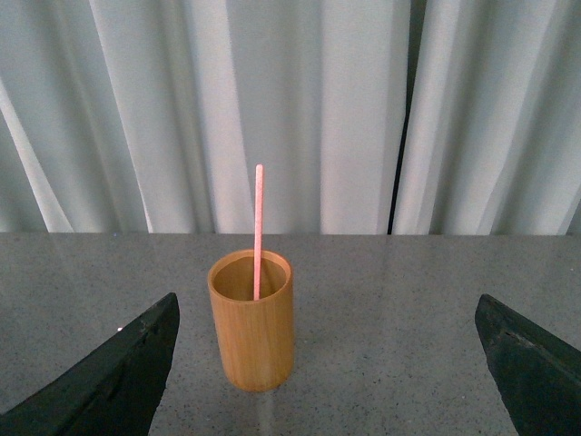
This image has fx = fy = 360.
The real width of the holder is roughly 0.075 m.
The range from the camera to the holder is 0.329 m.
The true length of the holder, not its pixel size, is 0.147 m.
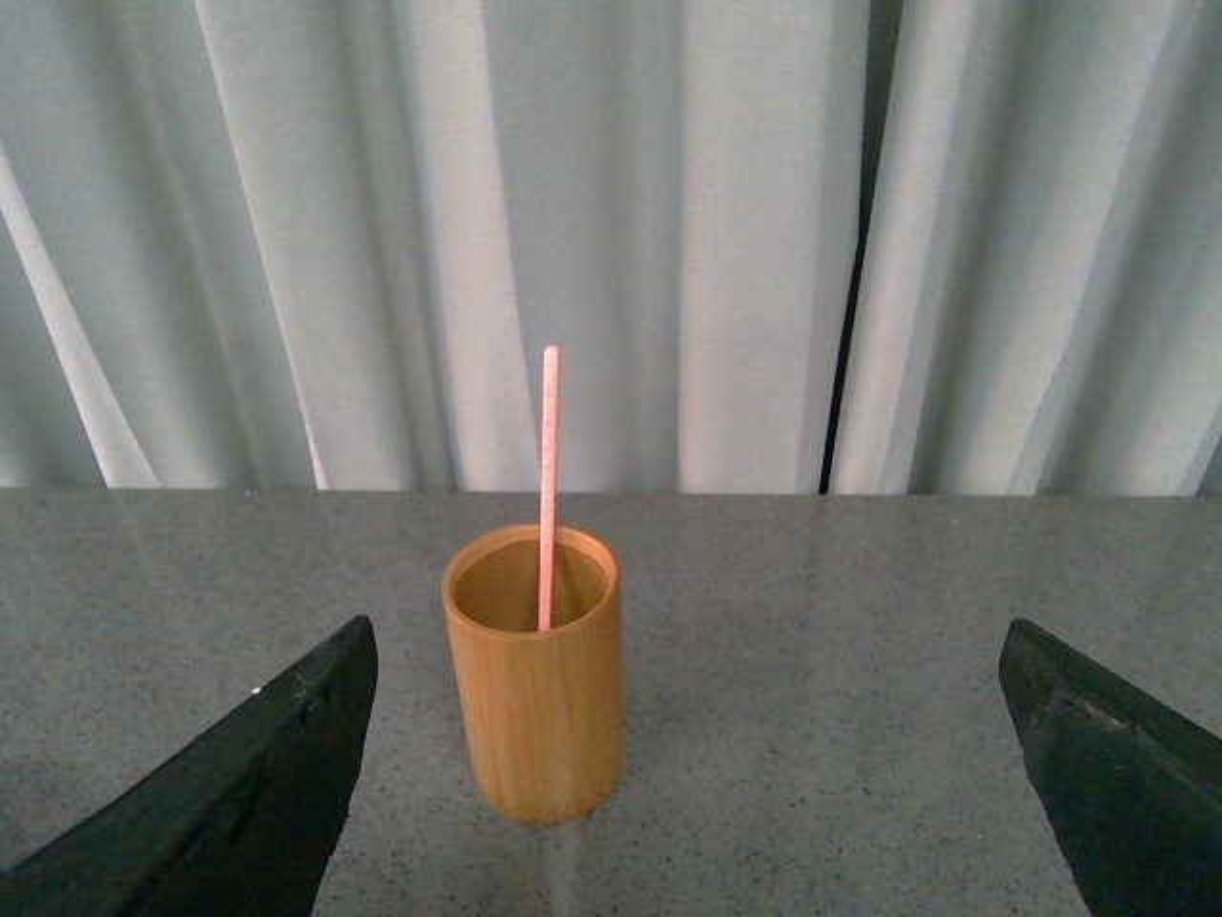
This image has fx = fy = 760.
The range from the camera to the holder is 0.340 m.
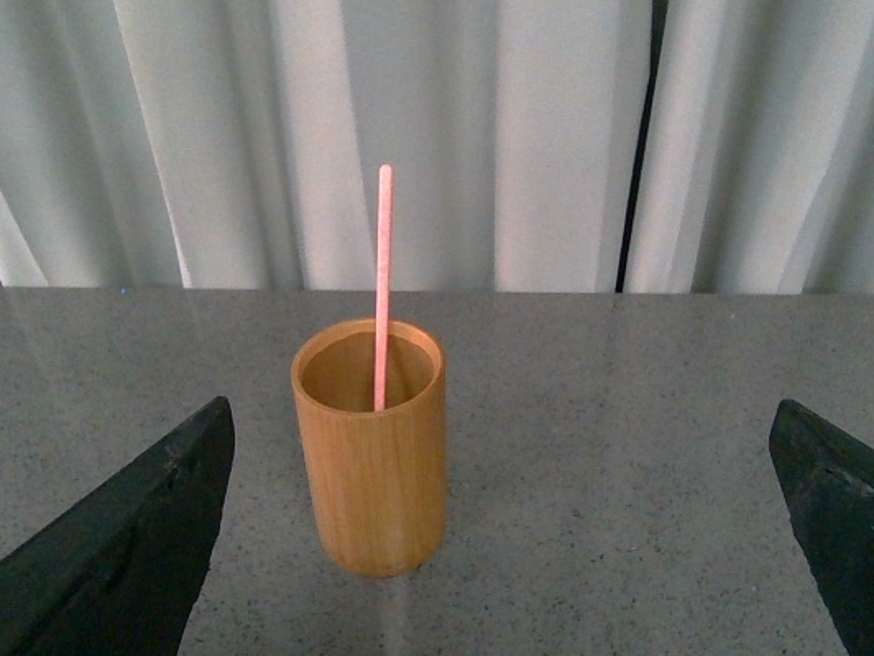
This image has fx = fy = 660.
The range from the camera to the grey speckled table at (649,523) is 0.410 m.
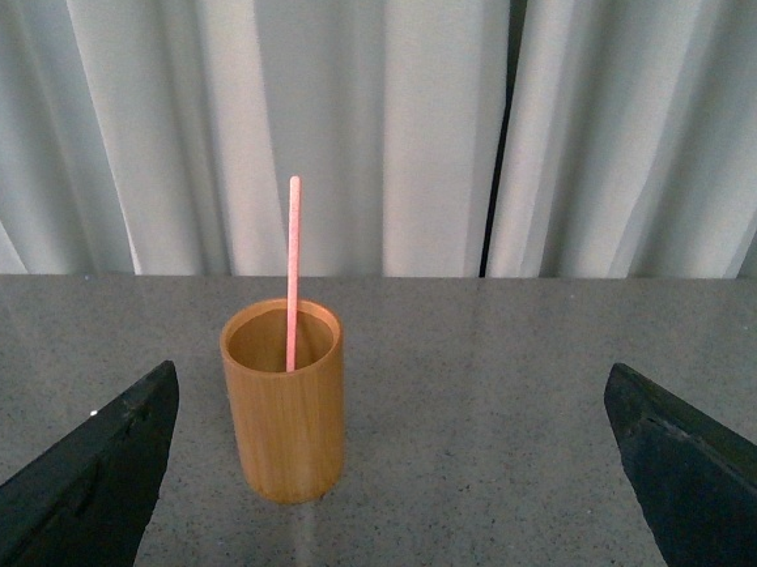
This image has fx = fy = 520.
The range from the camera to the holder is 0.334 m.
